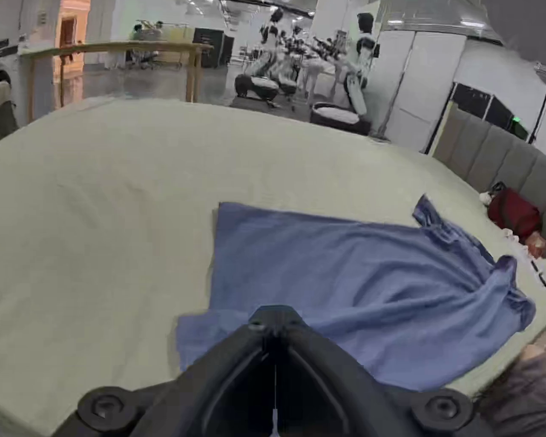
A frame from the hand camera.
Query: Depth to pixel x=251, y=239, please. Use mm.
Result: 350 mm.
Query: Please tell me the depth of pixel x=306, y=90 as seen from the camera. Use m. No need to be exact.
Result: 4.16 m.
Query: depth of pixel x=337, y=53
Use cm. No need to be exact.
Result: 199 cm.
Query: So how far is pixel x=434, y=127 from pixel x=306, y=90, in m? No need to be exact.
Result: 2.65 m.
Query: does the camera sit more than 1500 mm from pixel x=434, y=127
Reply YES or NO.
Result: YES.
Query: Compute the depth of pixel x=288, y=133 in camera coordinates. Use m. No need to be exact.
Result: 0.85 m.
